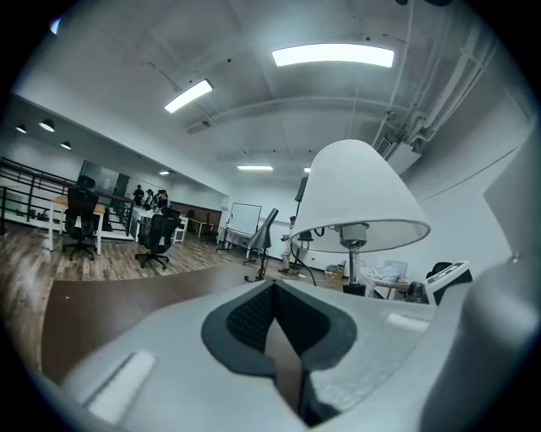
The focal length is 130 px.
<question>How far away does the surface at x=286, y=151 sit from the point where this was shot? Tell me briefly.</question>
<answer>That's 3.48m.</answer>
<question>depth of the surface at x=202, y=263
Tell me briefly.</question>
<answer>About 2.56m.</answer>
<question>Is the surface at x=200, y=159 at less than 2m from the camera? True or false?</question>
<answer>False.</answer>
<question>Compared with the surface at x=254, y=224, is the surface at x=210, y=206 closer to the camera? True or false?</question>
<answer>False.</answer>
<question>Tell me the distance from the viewpoint to the surface at x=203, y=126. Tell me briefly.</question>
<answer>It's 2.79m away.</answer>
<question>how far away is the surface at x=286, y=151 from the surface at x=210, y=206
Tell me briefly.</question>
<answer>It's about 3.85m.</answer>
<question>Give the depth of the surface at x=290, y=199 relative to the camera. Tell me briefly.</question>
<answer>4.55m.</answer>
